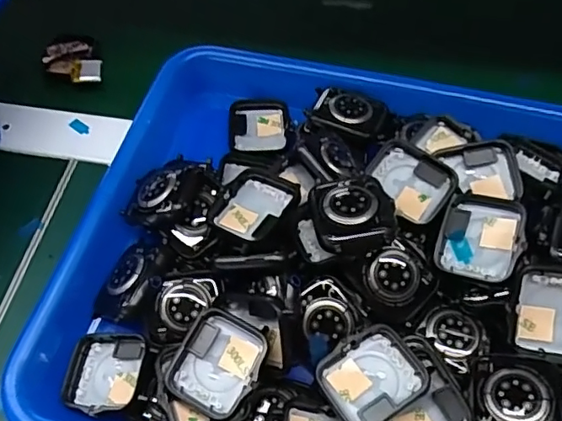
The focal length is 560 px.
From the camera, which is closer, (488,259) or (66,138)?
(488,259)

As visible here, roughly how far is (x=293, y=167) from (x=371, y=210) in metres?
0.064

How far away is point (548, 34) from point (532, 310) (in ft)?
6.067

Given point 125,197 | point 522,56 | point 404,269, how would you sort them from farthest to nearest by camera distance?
point 522,56 > point 125,197 > point 404,269

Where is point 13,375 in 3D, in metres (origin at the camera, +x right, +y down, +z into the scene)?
(-0.119, 0.074, 0.245)

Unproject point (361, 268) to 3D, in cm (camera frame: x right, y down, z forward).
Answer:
(3.8, 2.7, 26.7)

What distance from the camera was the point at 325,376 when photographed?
0.251m

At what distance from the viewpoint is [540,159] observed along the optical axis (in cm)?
32.5

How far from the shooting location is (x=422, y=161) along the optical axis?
29.1 centimetres

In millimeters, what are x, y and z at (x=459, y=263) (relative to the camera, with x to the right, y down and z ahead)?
(85, 26, 273)

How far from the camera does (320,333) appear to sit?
0.259m

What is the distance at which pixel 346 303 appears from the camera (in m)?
0.262

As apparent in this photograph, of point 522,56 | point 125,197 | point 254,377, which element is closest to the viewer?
point 254,377

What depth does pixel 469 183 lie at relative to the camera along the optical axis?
0.300m

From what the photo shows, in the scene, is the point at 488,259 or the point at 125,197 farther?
the point at 125,197

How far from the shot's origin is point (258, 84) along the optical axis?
353 millimetres

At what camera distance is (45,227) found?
1.096ft

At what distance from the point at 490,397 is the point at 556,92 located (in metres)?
1.941

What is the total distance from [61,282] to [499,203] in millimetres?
215

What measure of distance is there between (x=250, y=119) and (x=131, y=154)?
79mm

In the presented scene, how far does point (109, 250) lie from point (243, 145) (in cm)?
10.0

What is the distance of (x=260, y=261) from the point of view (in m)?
0.261

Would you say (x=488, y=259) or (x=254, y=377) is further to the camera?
(x=488, y=259)
